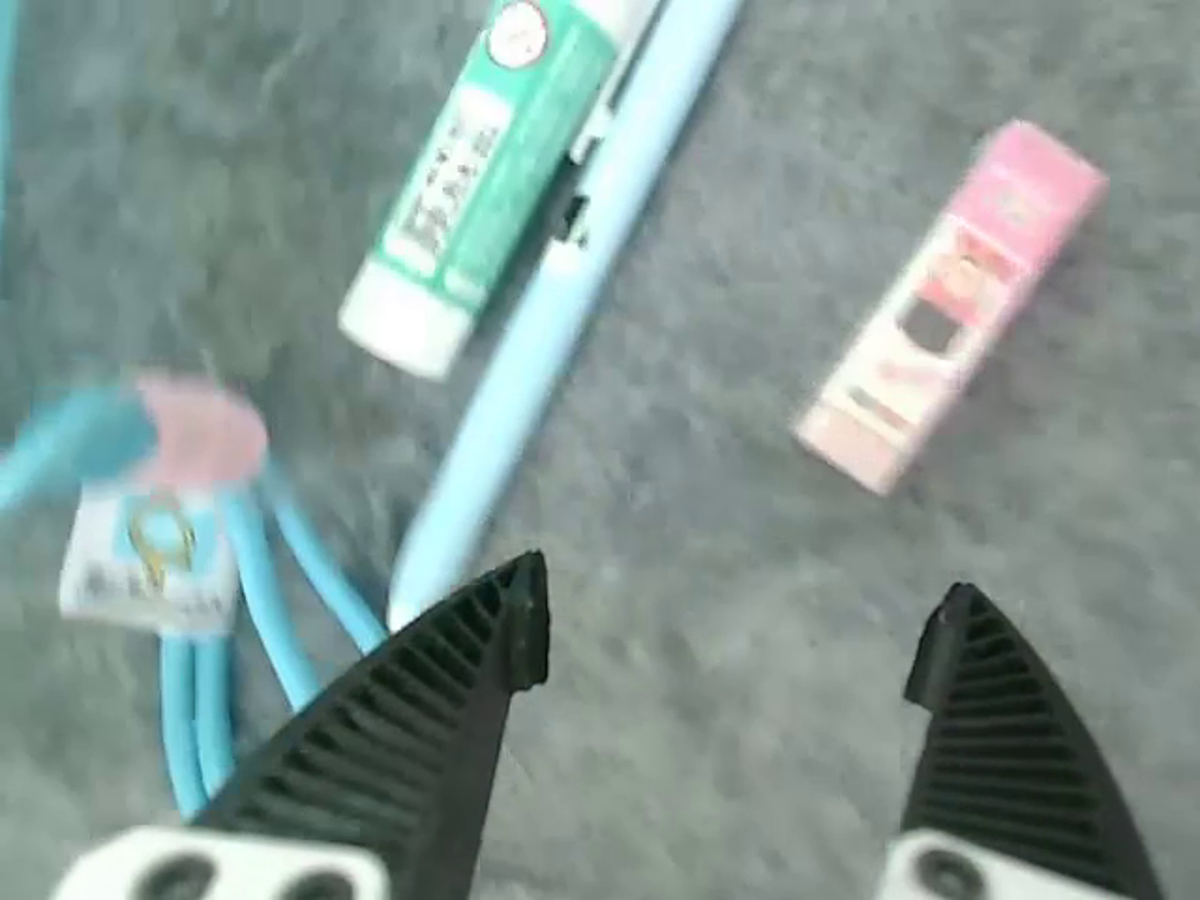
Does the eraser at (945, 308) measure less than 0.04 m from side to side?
yes
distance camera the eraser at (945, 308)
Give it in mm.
140 mm
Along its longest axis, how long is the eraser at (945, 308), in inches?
2.5 in
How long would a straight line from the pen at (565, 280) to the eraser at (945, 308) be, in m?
0.064 m
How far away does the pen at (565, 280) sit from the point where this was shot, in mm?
146 mm
